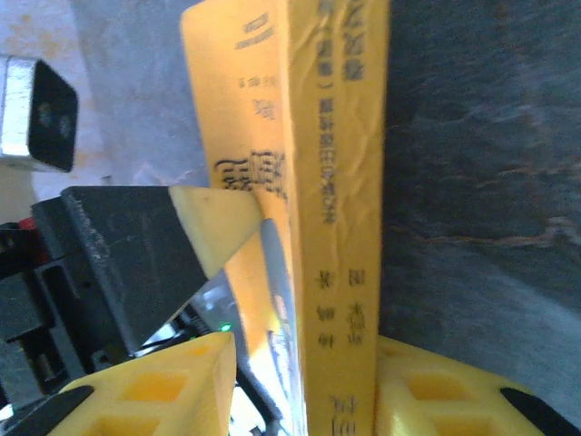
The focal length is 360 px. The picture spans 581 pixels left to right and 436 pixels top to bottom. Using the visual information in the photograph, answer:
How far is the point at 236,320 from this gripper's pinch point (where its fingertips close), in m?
0.193

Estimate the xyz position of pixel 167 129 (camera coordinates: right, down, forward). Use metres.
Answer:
(-0.092, -0.062, 0.257)

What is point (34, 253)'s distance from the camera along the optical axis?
0.134 meters

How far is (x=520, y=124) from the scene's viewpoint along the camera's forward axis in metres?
0.085

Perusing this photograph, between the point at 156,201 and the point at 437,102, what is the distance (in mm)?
94

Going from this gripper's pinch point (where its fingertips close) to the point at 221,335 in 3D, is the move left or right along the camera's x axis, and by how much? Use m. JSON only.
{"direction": "left", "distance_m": 0.018}

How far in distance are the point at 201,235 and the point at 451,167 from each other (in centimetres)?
8.4

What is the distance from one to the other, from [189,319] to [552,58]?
0.351m

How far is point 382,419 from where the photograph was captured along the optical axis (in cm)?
6.7

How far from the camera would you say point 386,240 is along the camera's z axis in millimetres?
130

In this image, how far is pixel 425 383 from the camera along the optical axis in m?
0.071

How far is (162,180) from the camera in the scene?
1.009 ft

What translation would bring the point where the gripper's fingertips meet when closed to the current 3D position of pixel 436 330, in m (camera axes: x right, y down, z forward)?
(0.050, 0.006, 0.032)

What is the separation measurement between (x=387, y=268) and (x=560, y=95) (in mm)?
77

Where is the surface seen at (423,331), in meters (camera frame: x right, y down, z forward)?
(0.048, 0.043, 0.130)

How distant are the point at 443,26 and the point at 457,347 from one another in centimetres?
10.0

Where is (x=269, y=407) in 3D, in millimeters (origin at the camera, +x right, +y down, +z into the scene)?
(-21, 159, 291)

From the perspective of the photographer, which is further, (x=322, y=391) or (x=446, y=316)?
(x=446, y=316)

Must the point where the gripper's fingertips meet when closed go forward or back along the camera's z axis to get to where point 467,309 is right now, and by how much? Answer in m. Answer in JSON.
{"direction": "forward", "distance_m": 0.020}

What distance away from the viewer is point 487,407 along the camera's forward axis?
5.9 cm

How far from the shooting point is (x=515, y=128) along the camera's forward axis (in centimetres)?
8.6

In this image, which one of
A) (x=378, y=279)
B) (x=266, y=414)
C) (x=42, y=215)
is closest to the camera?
(x=378, y=279)

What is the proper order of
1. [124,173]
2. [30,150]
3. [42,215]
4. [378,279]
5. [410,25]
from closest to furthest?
[378,279] → [410,25] → [42,215] → [30,150] → [124,173]

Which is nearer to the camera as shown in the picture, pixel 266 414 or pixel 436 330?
pixel 436 330

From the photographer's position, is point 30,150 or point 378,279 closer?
point 378,279

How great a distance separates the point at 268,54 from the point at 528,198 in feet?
0.291

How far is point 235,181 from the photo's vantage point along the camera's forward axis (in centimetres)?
15.9
